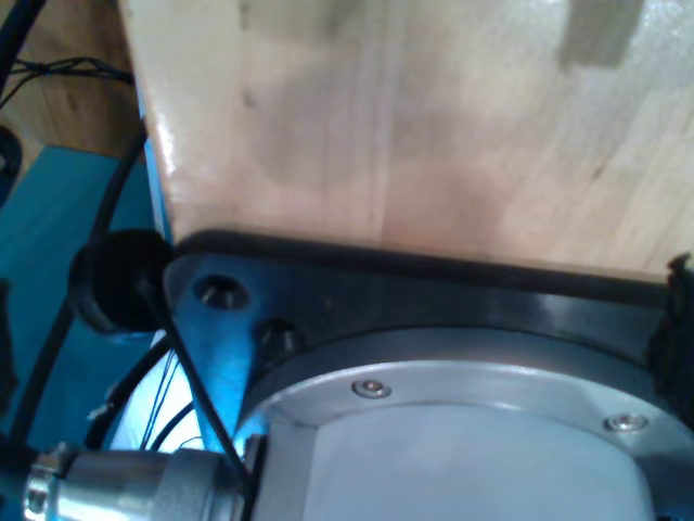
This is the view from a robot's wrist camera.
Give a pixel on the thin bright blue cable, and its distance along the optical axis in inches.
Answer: This image doesn't seem to have a thin bright blue cable in it.
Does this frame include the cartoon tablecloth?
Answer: Nope
